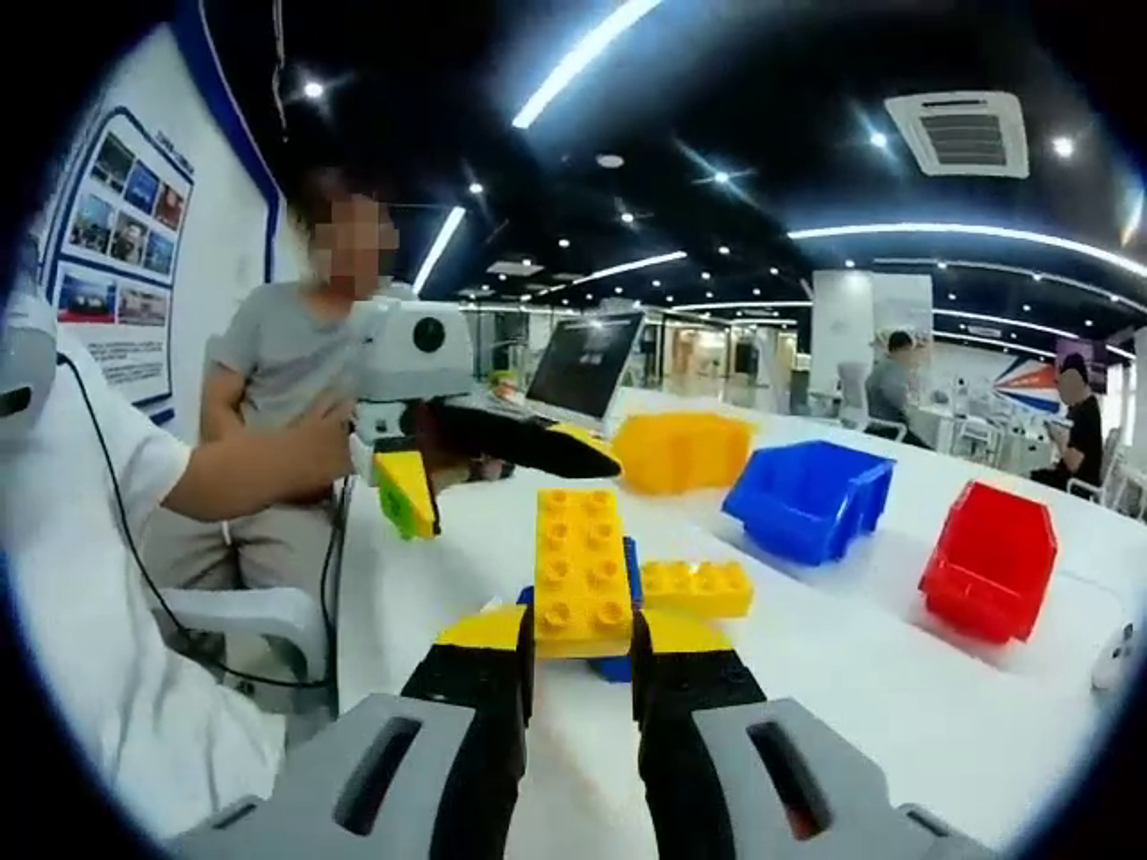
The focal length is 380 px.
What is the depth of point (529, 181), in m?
3.02
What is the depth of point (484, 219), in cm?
382.7
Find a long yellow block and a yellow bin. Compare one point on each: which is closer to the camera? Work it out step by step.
Long yellow block: pixel (579, 568), depth: about 11.8 cm
Yellow bin: pixel (681, 448), depth: about 42.5 cm
Depths: 11.8 < 42.5
Closer: long yellow block
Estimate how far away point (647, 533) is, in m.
0.34
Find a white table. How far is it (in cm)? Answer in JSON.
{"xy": [861, 645], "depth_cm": 16.2}
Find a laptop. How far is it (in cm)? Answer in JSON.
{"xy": [583, 368], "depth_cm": 76.3}
